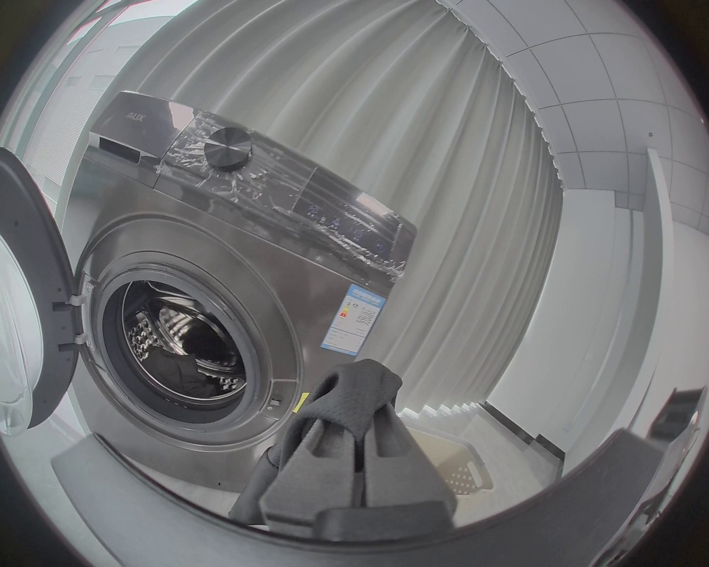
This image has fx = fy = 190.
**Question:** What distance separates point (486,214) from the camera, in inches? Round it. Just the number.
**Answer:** 36

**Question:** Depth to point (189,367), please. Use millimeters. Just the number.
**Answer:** 337

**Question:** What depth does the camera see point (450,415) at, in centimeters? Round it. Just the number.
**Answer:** 132

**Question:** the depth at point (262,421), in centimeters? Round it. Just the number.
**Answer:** 29

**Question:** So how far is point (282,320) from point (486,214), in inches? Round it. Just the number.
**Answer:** 46

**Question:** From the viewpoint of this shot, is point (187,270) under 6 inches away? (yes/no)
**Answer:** no

